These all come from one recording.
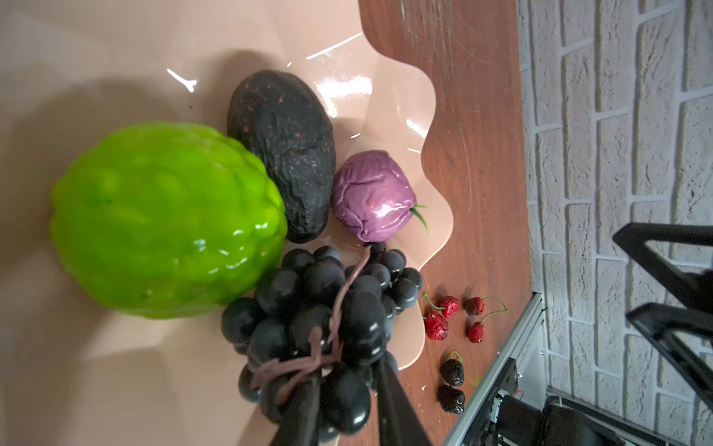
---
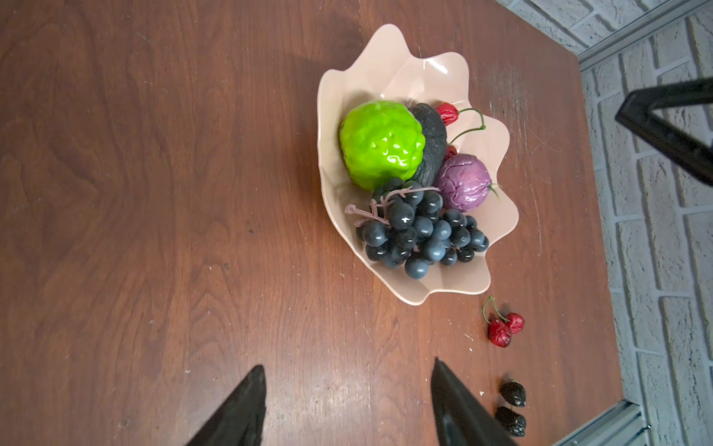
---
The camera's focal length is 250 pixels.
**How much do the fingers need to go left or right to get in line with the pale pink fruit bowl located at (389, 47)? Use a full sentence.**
The lateral move that lines the hand up with the pale pink fruit bowl located at (389, 47) is 0.04m to the right.

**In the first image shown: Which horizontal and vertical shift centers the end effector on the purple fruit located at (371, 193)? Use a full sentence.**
For a straight-on approach to the purple fruit located at (371, 193), shift the end effector 0.01m to the right and 0.04m up.

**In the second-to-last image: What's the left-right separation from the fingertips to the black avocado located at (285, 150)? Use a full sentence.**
The horizontal offset in the image from the tool tip to the black avocado located at (285, 150) is 0.03m to the left.

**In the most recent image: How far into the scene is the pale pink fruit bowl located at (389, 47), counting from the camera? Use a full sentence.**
The depth of the pale pink fruit bowl located at (389, 47) is 0.26m.

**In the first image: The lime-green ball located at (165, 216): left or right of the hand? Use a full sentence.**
Relative to the end effector, the lime-green ball located at (165, 216) falls on the left.

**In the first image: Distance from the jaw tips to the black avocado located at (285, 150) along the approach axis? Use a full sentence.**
For the fingertips to be even with the black avocado located at (285, 150), the arm must advance 0.07m.

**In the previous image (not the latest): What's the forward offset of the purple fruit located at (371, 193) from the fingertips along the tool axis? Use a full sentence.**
The axial distance from the jaws to the purple fruit located at (371, 193) is 0.09m.

